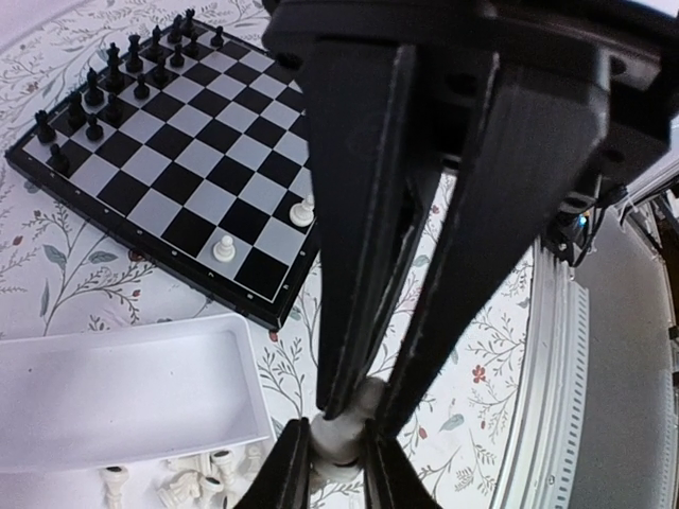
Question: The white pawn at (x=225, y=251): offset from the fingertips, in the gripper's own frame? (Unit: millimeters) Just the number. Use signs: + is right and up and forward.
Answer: [-79, -20, 159]

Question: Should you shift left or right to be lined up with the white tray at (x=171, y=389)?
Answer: left

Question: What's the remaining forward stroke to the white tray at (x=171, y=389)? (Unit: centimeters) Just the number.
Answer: 9.0

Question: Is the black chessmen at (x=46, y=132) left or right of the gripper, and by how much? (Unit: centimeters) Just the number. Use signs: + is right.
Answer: -24.5

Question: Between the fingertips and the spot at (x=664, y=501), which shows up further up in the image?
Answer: the fingertips

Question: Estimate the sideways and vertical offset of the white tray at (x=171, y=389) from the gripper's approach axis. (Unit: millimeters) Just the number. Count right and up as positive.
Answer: [-111, -90]

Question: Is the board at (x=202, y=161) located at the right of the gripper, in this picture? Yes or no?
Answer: no

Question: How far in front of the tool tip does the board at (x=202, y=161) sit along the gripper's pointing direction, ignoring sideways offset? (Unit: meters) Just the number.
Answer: 0.223

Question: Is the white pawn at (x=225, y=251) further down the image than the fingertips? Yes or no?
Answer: no

